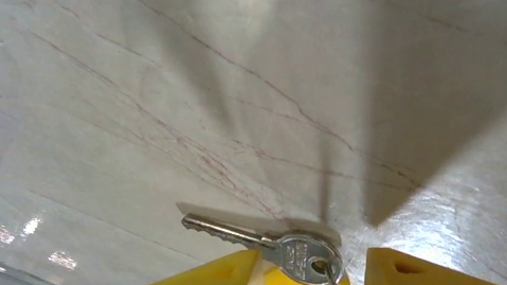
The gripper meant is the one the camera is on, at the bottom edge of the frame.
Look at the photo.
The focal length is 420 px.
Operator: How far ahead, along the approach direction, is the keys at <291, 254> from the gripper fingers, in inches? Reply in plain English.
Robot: The axial distance from the jaws to the keys at <291, 254> is 0.3 inches.
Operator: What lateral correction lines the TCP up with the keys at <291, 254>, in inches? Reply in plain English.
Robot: The off-center distance of the keys at <291, 254> from the gripper centerline is 0.2 inches to the left.
